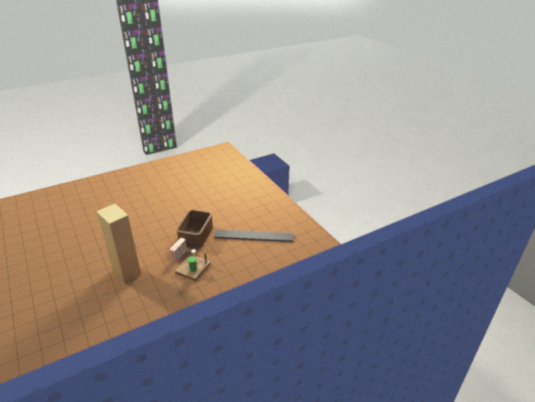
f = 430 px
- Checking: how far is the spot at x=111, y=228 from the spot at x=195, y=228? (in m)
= 0.302
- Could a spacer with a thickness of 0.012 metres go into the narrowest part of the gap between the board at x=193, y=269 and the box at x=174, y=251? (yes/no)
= Yes.
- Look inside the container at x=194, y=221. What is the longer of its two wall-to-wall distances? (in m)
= 0.096
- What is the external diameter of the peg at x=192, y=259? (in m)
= 0.020
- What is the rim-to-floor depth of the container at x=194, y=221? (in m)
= 0.045
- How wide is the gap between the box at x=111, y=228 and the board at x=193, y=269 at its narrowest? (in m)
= 0.083
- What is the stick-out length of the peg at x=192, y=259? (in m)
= 0.034
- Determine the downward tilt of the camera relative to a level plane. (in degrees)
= 35
